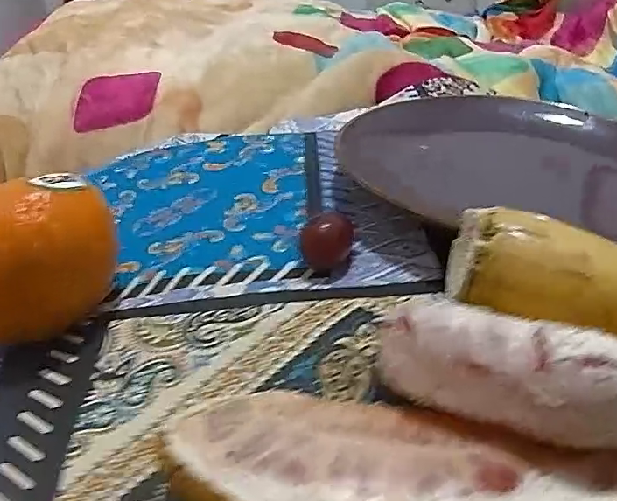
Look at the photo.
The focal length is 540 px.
**Depth estimate for the cut pomelo wedge at (400, 499), please. Round it.**
9 cm

**From the camera, how far is pixel (34, 403)? Round it.**
15 cm

**Depth of the peeled pomelo segment at (557, 377) from the viewer? Round it.**
9 cm

**need distance the cut pomelo wedge at (400, 499) to the peeled pomelo segment at (557, 377)
Round it.**
4 cm

**I'm wondering how far pixel (34, 403) is from the small dark red fruit at (327, 241). Round it.**
11 cm

**Which has the larger distance to the camera, pixel (363, 197) or the small dark red fruit at (327, 241)?**
pixel (363, 197)

**For this image, determine the depth of pixel (460, 90). Round it.**
44 cm

